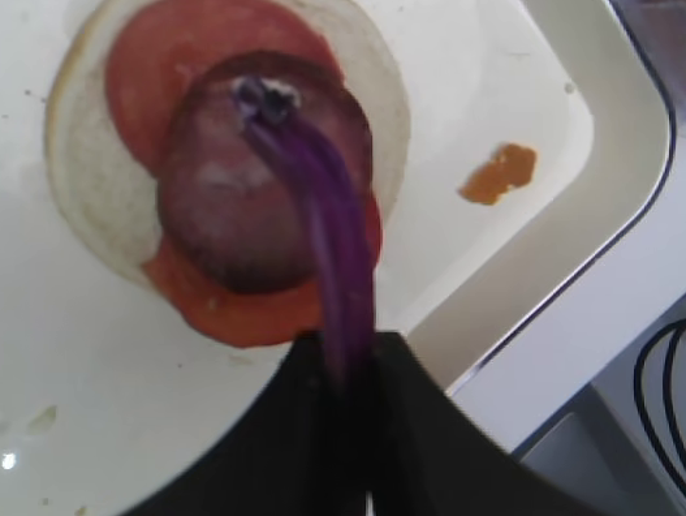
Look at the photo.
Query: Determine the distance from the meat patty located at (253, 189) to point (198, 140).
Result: about 0.016m
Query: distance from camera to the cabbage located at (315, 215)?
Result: about 0.108m
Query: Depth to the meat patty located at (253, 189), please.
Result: about 0.143m
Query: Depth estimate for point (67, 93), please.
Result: about 0.150m
